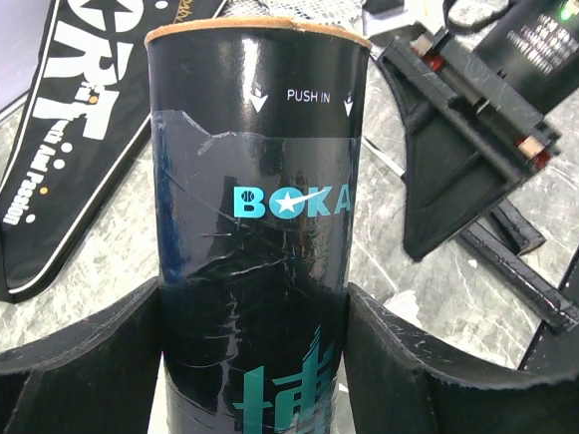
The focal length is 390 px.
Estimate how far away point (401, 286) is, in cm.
37.8
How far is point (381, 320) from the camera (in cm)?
10.2
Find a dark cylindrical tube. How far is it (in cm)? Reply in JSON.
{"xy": [257, 99], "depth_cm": 9.2}
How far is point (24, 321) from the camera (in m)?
0.41
